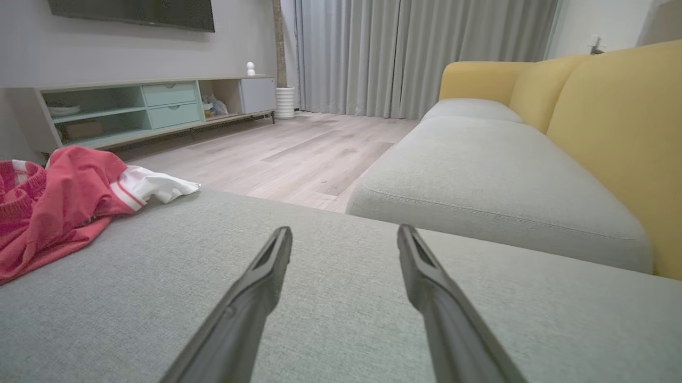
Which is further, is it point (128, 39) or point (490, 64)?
point (490, 64)

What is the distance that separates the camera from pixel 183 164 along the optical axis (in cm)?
173.4

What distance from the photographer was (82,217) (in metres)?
0.31

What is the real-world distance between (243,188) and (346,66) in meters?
2.83

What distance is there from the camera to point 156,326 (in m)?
0.20

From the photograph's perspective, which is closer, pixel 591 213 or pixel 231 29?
pixel 591 213

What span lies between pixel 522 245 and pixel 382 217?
0.25 meters

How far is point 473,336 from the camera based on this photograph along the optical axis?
63 millimetres

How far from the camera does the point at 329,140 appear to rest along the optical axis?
7.725ft

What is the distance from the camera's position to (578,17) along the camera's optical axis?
1.87 m

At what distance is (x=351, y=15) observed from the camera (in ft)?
10.46

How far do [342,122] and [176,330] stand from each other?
3.19 metres

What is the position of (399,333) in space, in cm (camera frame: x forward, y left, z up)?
(19.1, -4.3, -8.8)

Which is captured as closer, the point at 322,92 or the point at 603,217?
the point at 603,217

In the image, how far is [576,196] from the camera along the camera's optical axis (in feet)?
1.64

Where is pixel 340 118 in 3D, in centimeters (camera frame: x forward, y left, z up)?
(337.0, 0.7, 121.0)

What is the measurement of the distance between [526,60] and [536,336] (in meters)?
3.58

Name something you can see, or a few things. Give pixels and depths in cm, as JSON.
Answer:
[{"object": "sofa", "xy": [479, 176], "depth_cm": 55.9}, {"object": "grey fabric cushion", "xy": [133, 298], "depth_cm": 22.1}, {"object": "garment", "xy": [59, 201], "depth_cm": 27.8}]
